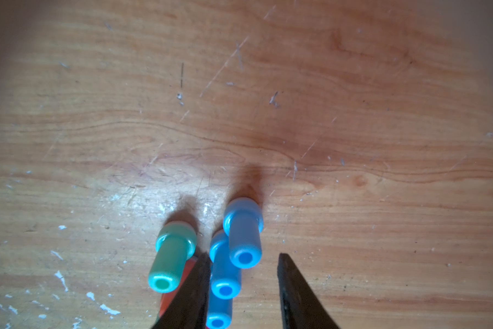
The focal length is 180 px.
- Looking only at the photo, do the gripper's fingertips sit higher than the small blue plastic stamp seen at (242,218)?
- no
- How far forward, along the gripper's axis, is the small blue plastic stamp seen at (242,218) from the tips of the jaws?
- roughly 0.020 m
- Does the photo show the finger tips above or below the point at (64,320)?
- above
